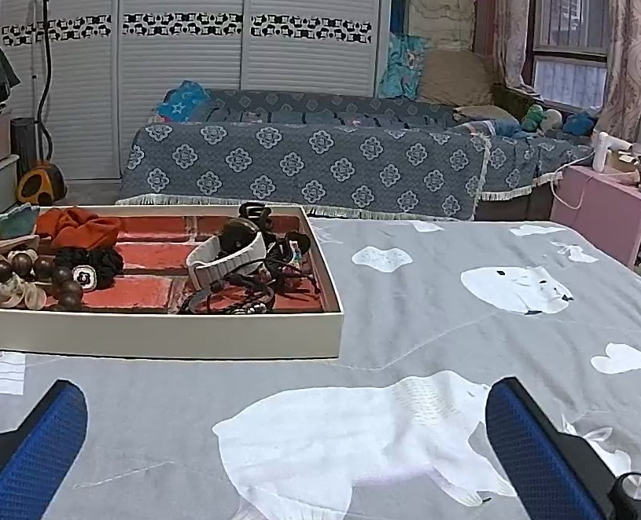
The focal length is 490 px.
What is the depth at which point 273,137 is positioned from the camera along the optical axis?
5.235ft

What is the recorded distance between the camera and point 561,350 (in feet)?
1.110

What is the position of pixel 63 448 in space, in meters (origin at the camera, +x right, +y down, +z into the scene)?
(-0.052, 0.040, 0.085)

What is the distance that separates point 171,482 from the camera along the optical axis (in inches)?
8.48

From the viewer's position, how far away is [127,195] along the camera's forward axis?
5.068 feet

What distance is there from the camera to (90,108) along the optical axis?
321.7cm

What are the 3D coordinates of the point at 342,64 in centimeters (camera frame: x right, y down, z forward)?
(18.4, -147.2, 347.2)

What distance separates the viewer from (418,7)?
346.5cm

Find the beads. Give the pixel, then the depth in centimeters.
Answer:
(11, 277), 34.3 centimeters

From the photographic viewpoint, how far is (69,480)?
20.3 cm

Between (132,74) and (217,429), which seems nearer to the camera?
(217,429)

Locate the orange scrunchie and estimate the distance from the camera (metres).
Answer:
(78,225), 0.446 metres

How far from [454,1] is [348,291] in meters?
3.885

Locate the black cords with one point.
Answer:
(231, 299)

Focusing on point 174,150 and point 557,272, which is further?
point 174,150

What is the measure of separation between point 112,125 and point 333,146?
238.5 centimetres

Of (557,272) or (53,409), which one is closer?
(53,409)

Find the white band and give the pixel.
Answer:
(223, 252)

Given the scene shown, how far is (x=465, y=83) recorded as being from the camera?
11.801 ft

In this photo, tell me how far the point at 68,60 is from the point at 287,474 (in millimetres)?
3724

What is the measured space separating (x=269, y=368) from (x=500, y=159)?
1.711 m
